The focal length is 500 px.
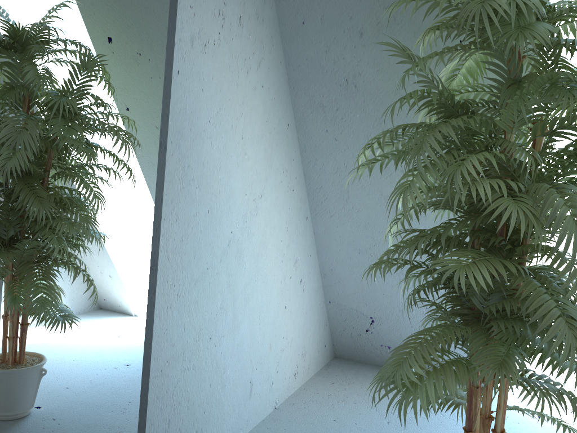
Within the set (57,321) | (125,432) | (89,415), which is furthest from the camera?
(125,432)

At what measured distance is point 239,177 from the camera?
6.96ft

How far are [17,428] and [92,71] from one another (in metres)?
0.92

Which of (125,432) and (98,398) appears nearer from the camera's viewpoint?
(98,398)

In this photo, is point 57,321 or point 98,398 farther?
point 98,398

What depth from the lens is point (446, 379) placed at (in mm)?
1308

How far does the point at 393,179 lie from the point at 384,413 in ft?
4.31

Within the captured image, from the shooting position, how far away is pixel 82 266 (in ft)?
4.49

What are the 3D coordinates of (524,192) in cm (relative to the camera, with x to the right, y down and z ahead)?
(63, -6, 132)

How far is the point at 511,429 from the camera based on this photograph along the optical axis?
2733mm

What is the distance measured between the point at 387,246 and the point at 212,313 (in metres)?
1.28

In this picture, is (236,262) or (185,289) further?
(236,262)

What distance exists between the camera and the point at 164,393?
1759mm

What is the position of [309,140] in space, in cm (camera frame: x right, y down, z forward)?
(11, -41, 267)

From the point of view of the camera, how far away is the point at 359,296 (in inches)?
128

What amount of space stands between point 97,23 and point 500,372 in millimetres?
1385

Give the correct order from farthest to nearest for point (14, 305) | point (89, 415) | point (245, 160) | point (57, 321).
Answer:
1. point (245, 160)
2. point (89, 415)
3. point (57, 321)
4. point (14, 305)

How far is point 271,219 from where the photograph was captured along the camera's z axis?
2.47m

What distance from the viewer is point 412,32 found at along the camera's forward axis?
7.04 ft

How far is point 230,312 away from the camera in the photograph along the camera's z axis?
2.16 m

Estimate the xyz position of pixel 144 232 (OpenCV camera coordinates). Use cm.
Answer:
(-46, 5, 160)

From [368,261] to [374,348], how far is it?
0.82 m

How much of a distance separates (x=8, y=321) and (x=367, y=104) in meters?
1.81
